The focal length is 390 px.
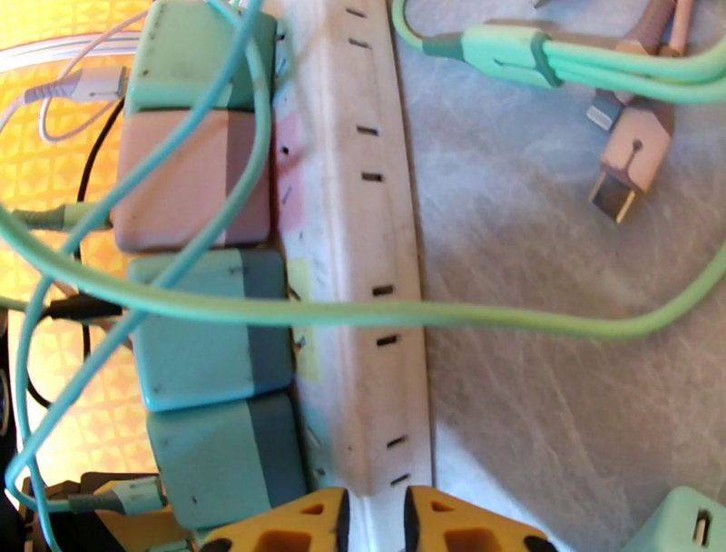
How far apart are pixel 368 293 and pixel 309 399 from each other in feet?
0.117

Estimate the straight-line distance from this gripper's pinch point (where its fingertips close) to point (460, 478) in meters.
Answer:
0.029

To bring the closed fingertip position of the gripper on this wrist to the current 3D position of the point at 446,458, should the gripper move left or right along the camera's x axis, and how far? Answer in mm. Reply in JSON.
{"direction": "right", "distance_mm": 20}

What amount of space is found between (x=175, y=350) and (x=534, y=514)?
0.105 meters

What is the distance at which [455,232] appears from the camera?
9.8cm

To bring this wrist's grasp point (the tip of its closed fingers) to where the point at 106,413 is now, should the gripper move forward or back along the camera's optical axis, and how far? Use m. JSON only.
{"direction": "forward", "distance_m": 0.436}

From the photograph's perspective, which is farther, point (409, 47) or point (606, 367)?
point (409, 47)

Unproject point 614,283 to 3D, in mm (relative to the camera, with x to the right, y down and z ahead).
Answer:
(49, -3, 66)

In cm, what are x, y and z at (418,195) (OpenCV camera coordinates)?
(1.2, -2.8, 10.6)

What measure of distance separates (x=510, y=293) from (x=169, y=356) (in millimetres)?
86

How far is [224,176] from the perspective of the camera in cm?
9.3

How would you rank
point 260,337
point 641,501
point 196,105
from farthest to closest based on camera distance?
point 260,337 → point 196,105 → point 641,501

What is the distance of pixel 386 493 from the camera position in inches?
3.94

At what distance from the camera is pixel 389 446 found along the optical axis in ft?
0.331

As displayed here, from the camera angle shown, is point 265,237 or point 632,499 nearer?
point 632,499

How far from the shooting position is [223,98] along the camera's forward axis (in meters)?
0.089

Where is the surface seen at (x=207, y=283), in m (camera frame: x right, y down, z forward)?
(-0.043, -0.003, 0.092)

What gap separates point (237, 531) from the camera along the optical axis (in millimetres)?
62

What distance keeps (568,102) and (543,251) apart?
35 millimetres

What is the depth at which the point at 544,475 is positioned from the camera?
83 mm

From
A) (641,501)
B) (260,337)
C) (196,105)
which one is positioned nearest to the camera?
(641,501)

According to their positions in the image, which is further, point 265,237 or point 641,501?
point 265,237

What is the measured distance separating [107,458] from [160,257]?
2.272 ft

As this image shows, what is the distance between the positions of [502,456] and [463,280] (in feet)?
0.161

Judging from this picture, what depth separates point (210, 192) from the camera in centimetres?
9.1

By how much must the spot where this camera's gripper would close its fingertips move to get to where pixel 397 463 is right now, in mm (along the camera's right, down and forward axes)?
(4, -1, 13)

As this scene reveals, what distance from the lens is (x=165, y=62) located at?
0.076 meters
